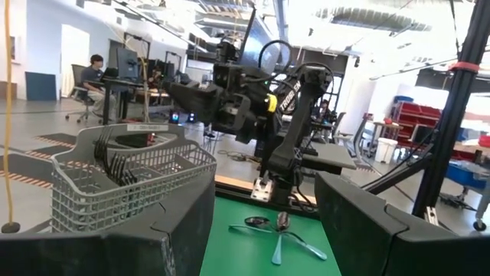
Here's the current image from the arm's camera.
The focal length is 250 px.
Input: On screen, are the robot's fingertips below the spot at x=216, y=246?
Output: no
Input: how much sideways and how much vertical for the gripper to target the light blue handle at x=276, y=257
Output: right 0.046 meters / down 0.319 meters
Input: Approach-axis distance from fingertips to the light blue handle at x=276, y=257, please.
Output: 0.275 meters
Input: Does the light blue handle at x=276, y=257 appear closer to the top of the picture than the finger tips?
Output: no
